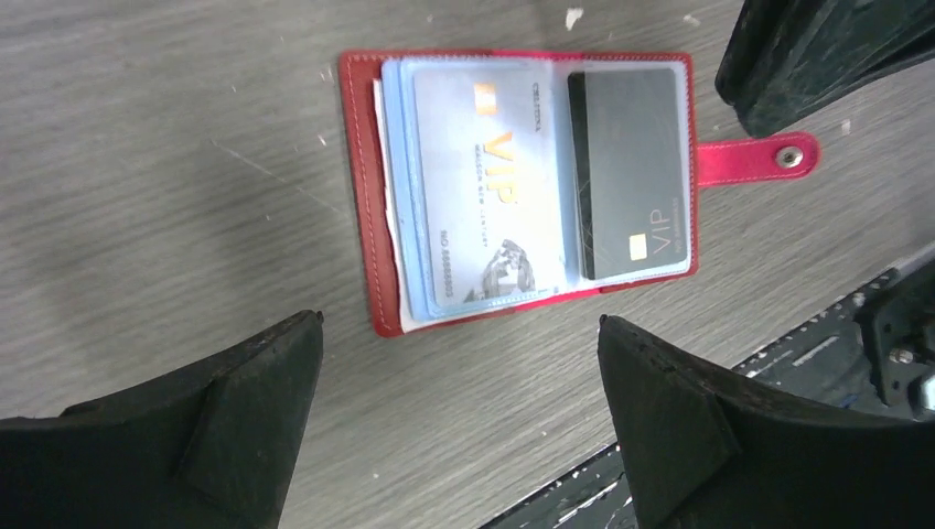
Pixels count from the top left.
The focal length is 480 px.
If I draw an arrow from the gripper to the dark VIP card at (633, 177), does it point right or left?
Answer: right
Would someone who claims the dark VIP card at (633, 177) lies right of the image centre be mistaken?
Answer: no
